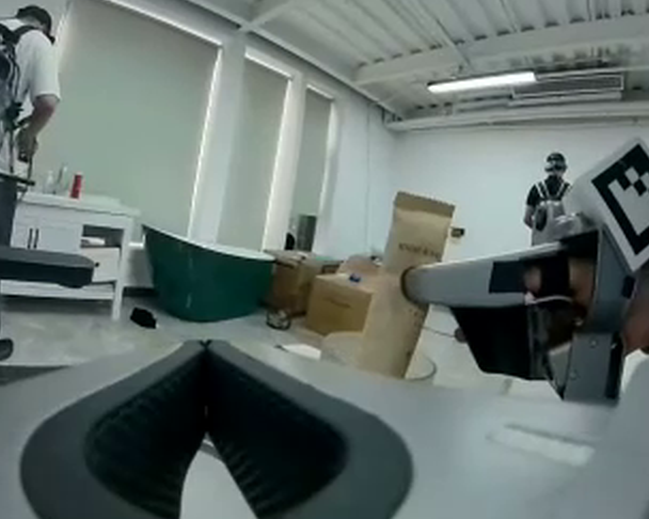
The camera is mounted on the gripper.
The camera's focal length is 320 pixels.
measured depth of the surface at (x=421, y=131): 535 centimeters
measured depth of the surface at (x=274, y=297): 316 centimeters
measured depth of the surface at (x=191, y=109): 273 centimeters
